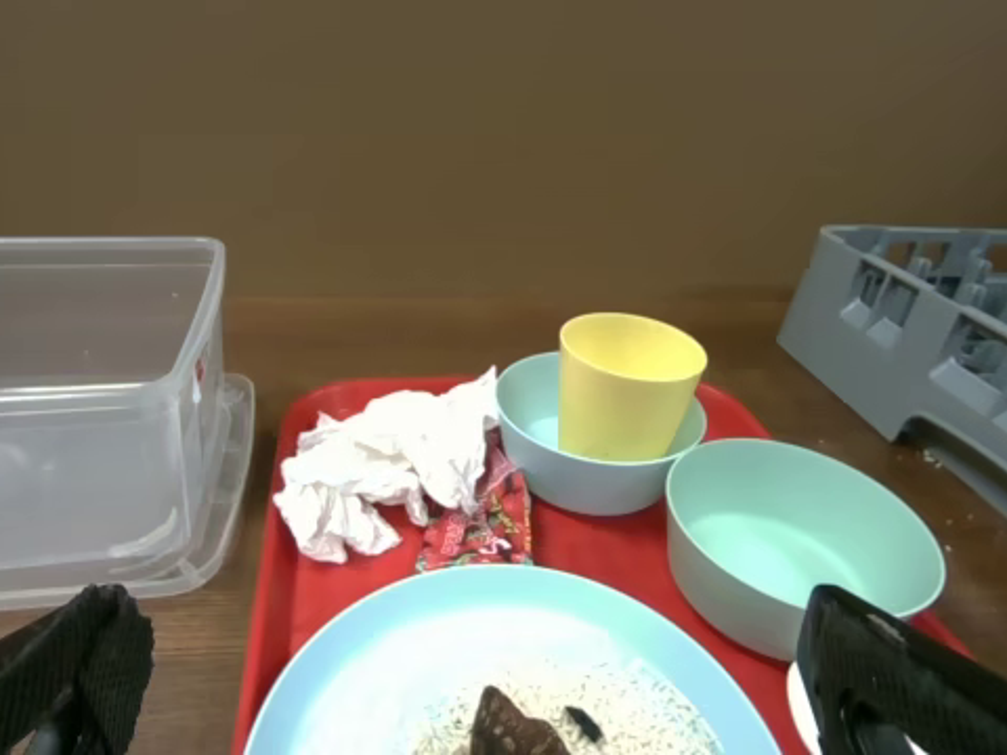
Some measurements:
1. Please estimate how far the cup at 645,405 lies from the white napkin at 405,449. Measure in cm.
12.6 centimetres
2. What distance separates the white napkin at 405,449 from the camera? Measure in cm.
36.5 centimetres
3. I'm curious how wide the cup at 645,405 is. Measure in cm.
6.7 centimetres
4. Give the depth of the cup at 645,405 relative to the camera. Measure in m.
0.336 metres
